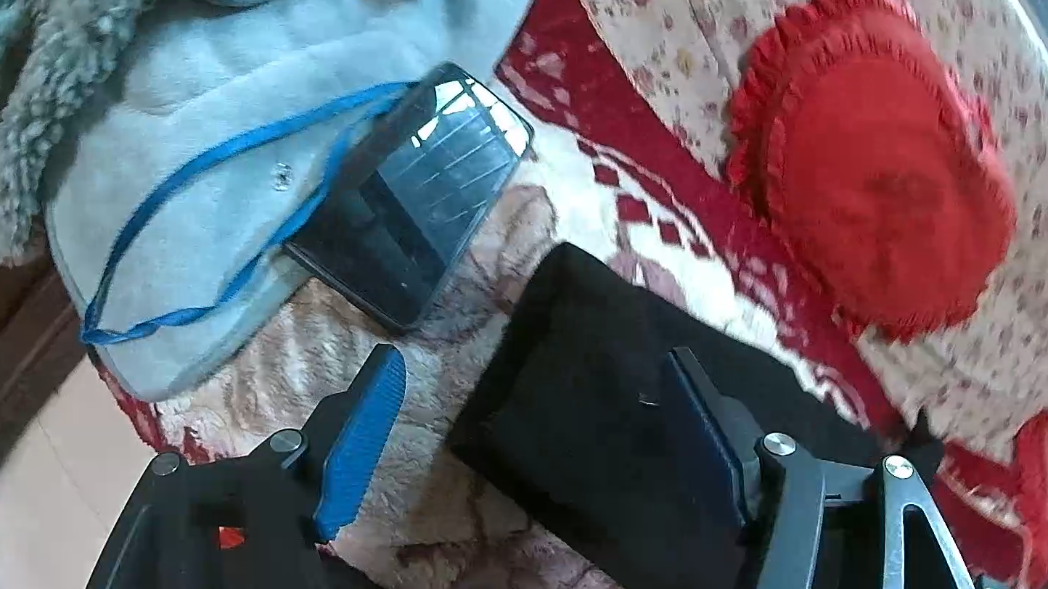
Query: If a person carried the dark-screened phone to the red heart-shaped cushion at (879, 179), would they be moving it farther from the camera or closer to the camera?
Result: farther
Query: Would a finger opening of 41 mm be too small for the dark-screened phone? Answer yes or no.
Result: yes
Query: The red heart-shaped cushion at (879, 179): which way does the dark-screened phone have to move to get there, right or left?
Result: right
